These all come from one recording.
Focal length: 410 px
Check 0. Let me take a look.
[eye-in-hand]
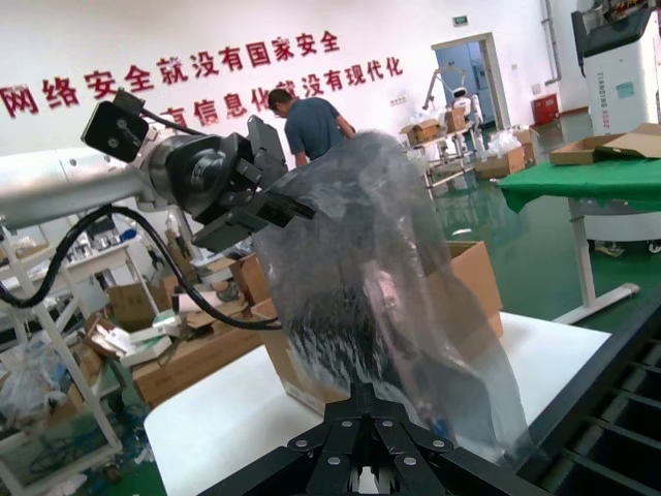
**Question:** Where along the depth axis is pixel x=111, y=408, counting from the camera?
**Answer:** 2.28 metres

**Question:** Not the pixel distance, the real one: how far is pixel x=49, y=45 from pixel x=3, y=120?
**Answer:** 0.88 metres

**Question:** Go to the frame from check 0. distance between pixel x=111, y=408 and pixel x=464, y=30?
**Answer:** 6.57 metres

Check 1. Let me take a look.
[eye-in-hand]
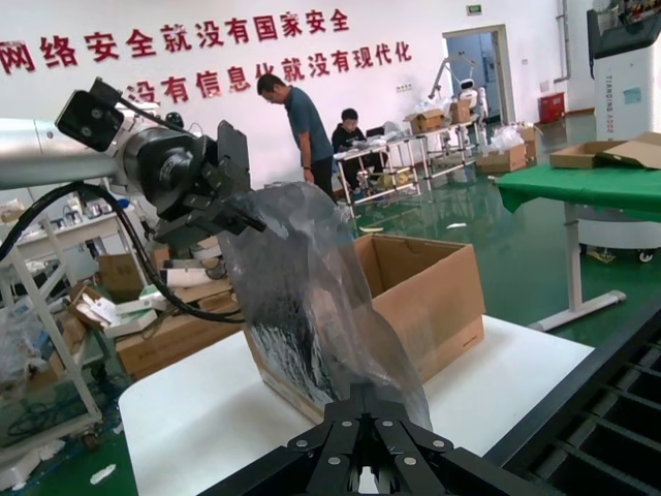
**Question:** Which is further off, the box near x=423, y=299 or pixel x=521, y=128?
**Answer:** pixel x=521, y=128

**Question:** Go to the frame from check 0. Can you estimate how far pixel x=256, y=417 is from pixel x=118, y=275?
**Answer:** 3.75 metres

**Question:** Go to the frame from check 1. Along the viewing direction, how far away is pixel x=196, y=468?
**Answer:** 0.54 metres

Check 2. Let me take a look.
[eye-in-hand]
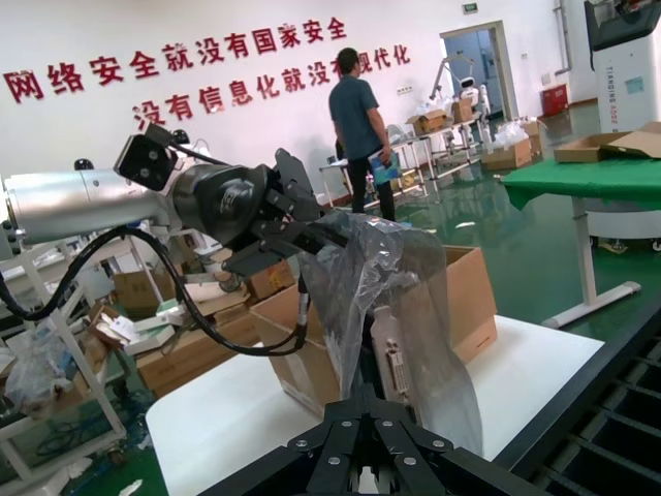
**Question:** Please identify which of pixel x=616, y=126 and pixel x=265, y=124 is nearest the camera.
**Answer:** pixel x=616, y=126

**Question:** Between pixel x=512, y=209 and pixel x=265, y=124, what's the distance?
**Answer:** 3.13 metres

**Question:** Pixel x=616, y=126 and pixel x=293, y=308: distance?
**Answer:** 2.25 metres

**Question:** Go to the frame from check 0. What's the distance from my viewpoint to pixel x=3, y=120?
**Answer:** 3.97 metres

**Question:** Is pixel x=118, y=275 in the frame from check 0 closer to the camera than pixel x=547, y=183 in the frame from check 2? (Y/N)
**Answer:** N

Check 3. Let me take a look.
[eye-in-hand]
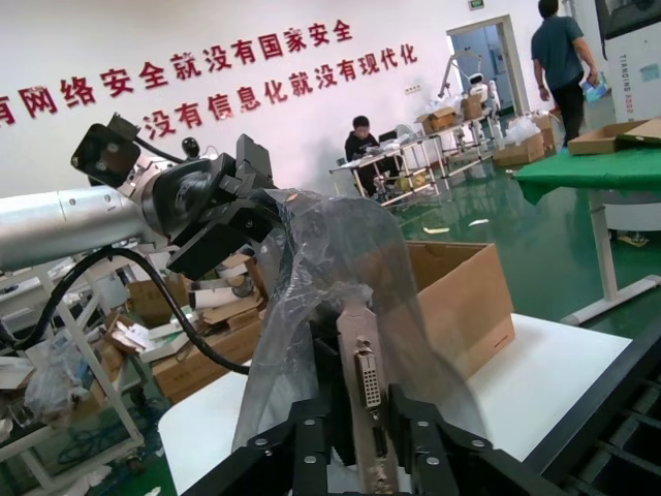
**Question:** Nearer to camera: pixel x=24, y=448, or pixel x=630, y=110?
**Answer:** pixel x=24, y=448

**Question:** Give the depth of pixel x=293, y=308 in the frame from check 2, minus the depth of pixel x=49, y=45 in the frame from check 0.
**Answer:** -3.35 metres

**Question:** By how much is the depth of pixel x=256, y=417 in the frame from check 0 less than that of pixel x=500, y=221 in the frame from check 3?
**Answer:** 2.62 metres

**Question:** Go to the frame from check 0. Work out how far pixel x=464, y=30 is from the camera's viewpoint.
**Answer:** 6.10 metres

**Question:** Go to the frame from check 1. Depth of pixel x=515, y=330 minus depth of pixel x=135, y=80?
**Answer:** -3.72 metres

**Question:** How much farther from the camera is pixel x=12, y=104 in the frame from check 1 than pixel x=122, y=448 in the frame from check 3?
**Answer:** 2.11 metres

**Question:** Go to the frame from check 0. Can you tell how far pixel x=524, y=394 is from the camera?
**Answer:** 0.52 metres

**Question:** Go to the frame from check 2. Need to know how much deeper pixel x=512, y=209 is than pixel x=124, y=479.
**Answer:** 1.79 metres

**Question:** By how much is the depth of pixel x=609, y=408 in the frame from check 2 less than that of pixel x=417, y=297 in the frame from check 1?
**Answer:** 0.22 metres

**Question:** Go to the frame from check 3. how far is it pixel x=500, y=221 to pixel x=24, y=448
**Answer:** 3.26 metres

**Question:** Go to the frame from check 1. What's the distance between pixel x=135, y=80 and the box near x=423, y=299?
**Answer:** 4.85 metres

